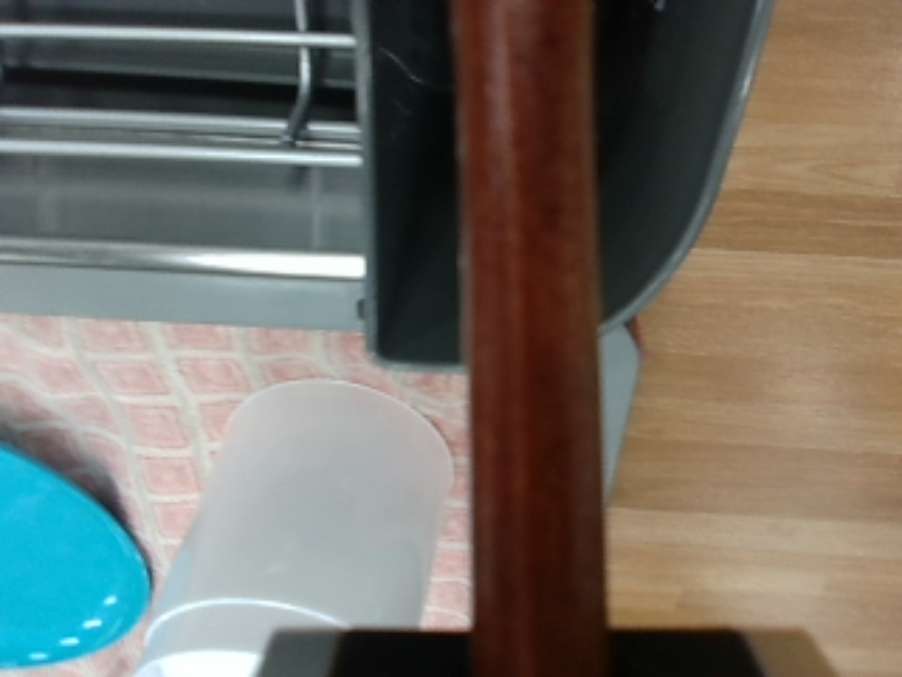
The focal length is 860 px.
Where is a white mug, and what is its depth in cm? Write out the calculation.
Location: (305, 537)
Edges: (196, 516), (430, 580)
Size in pixels = sqrt((430 - 196)^2 + (580 - 516)^2) = 243 px
True size: about 6.5 cm
Depth = focal length * true size / size in pixels = 860 * 6.5 / 243 = 23.0 cm
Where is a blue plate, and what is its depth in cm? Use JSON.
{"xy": [57, 565], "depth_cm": 31.6}
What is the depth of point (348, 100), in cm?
24.4
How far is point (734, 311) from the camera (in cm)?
34.6
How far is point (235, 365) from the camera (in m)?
0.242
